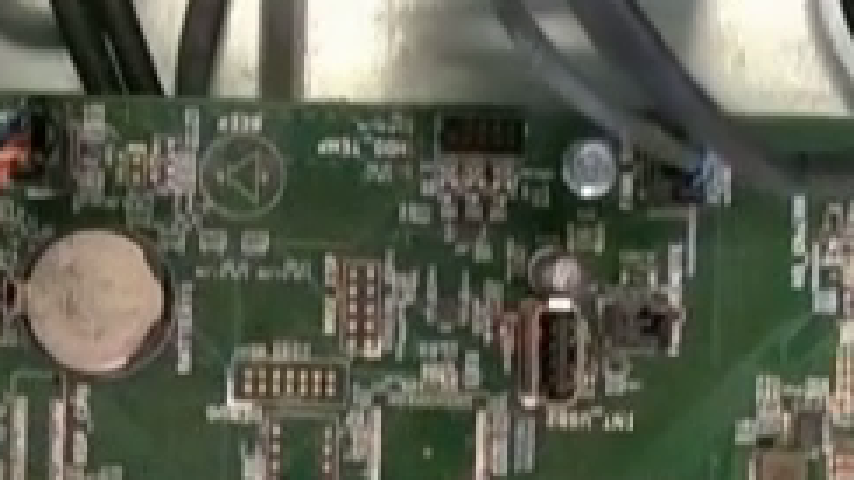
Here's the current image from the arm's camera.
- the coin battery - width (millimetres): 20
